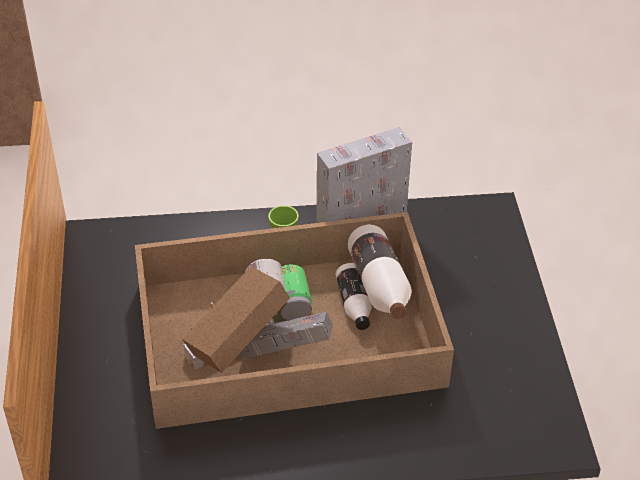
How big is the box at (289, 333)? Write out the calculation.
True size ≈ 17.6 cm
Edges: (249, 343), (332, 324)
Size in pixels = sqrt((332 - 249)^2 + (343 - 324)^2) = 85 px
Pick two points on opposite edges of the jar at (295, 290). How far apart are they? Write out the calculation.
True size ≈ 11.7 cm
Edges: (295, 265), (295, 318)
Size in pixels = 318 - 265 = 53 px
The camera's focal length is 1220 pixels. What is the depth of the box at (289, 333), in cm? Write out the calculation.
Distance = focal length * true size / size in pixels = 1220 * 17.6 / 85 = 252.6 cm
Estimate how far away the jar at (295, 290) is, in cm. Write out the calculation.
Distance = focal length * true size / size in pixels = 1220 * 11.7 / 53 = 269.3 cm
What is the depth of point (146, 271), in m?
2.660
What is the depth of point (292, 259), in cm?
271.7
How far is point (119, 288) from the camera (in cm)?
268.8
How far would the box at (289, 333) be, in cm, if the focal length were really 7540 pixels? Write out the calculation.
Distance = focal length * true size / size in pixels = 7540 * 17.6 / 85 = 1561.2 cm
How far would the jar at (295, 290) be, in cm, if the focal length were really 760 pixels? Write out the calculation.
Distance = focal length * true size / size in pixels = 760 * 11.7 / 53 = 167.8 cm
